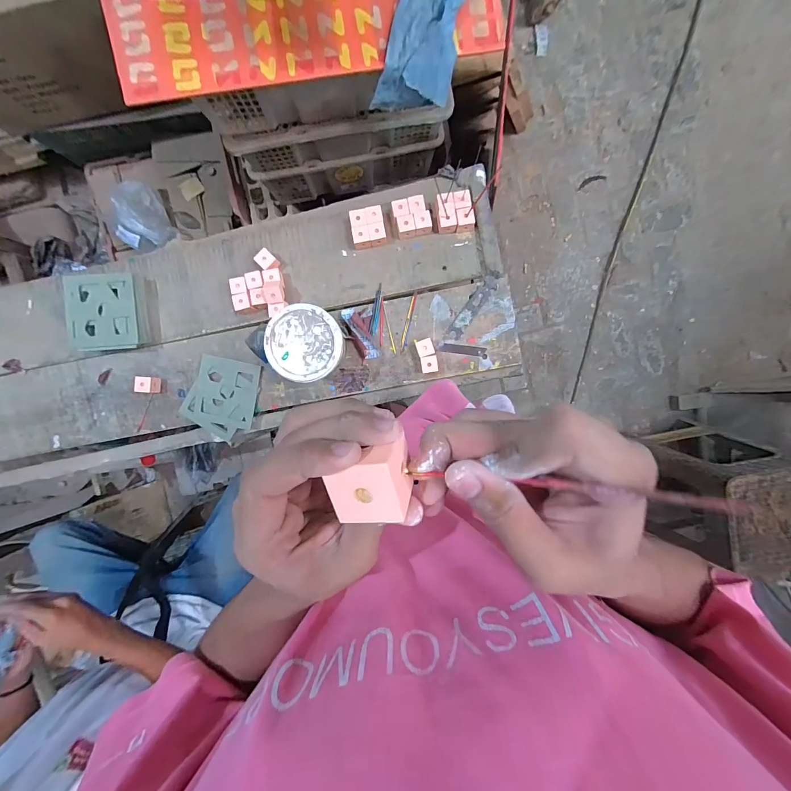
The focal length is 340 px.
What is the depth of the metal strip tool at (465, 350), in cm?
68.2
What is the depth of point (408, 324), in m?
0.675
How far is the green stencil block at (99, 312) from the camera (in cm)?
67.3
